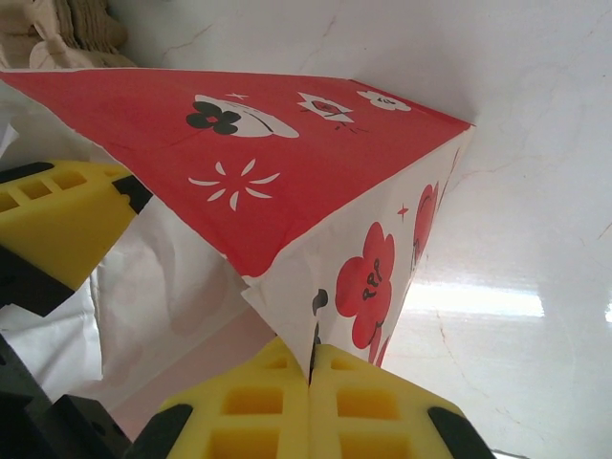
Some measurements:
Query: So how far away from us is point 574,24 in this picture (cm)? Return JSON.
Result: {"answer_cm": 24.3}
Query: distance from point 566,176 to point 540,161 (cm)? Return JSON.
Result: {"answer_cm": 2.0}
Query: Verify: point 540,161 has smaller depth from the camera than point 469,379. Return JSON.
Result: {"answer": true}
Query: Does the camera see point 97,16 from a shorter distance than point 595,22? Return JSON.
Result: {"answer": false}
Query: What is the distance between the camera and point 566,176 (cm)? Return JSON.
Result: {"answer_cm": 26.8}
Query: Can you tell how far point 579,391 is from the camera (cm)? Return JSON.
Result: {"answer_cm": 30.6}
